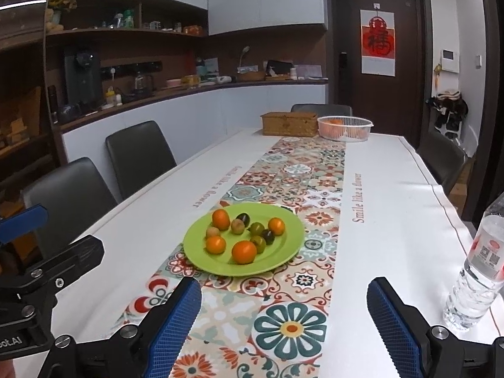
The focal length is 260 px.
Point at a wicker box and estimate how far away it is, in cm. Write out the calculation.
Pixel: (276, 123)
Edges: (262, 124), (317, 124)
Apparent size = 317 − 262 = 55 px
Actual size ≈ 25.6 cm
Depth = focal length × actual size ÷ apparent size = 260 × 25.6 ÷ 55 = 121.0 cm
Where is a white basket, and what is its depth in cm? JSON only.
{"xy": [332, 127], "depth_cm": 104.6}
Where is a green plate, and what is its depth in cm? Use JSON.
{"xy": [286, 245], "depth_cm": 42.8}
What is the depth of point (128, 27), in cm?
110.1
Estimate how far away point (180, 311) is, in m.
0.092
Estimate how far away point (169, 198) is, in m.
0.635
